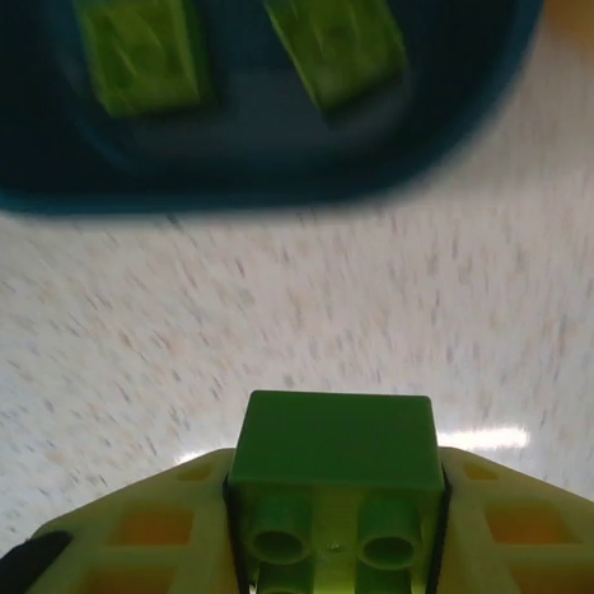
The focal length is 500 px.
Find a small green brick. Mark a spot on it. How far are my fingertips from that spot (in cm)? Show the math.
Where the fingertips would meet: at (338, 478), depth ≈ 9.3 cm
Small green brick: at (336, 28), depth ≈ 14.9 cm
Ahead = object depth - fingertip depth = 14.9 - 9.3 = 5.6 cm
Right of the fingertips ≈ 0.0 cm
Down from the fingertips ≈ -11.4 cm
Straight-line distance = √(ahead² + right² + down²) = √(5.6² + 0.0² + (-11.4)²) = 12.7 cm
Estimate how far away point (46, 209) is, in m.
0.124
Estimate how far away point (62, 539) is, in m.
0.061
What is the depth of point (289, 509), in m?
0.071
